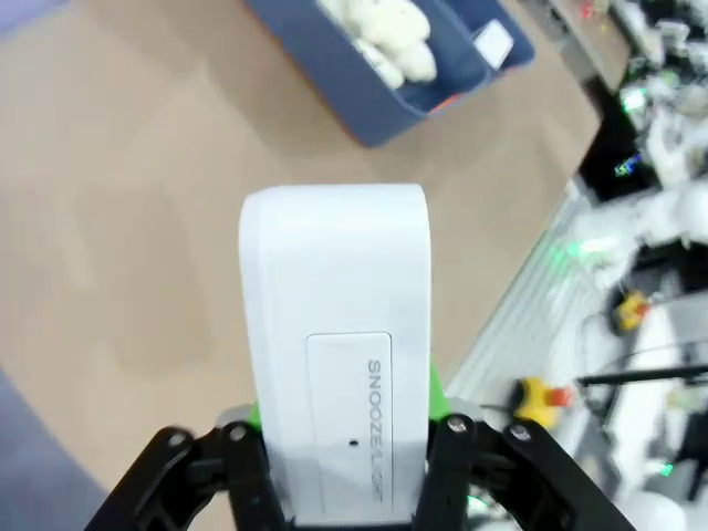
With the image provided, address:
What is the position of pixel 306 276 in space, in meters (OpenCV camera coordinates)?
(-0.010, 0.001, 0.089)

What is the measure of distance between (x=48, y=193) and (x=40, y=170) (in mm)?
24

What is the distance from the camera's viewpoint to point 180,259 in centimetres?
32.7

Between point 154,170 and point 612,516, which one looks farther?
point 154,170

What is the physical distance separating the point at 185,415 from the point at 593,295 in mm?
973

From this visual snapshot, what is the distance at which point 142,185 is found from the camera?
317 millimetres

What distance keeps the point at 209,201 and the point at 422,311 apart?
303 mm

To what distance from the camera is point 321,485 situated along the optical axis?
10.0 cm

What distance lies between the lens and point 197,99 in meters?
0.35

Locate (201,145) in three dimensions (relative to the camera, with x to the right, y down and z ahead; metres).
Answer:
(-0.145, -0.120, 0.351)

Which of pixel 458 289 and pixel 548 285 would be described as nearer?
pixel 458 289

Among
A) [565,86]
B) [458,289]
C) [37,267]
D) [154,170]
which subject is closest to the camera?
[37,267]

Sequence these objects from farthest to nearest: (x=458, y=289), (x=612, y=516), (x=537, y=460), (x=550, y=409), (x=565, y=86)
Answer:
1. (x=565, y=86)
2. (x=550, y=409)
3. (x=458, y=289)
4. (x=537, y=460)
5. (x=612, y=516)

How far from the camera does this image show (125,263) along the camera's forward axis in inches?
11.86

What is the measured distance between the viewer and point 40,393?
24.6 centimetres

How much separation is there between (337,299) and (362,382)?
2.1 centimetres

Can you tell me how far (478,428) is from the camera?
0.341ft

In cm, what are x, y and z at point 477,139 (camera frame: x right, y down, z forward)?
(18.3, -19.5, 55.3)

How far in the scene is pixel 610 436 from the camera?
0.73 meters

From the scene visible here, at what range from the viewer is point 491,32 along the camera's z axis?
1.653 ft

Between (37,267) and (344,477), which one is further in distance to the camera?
(37,267)

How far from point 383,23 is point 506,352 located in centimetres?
59.8

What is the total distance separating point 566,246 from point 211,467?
965mm
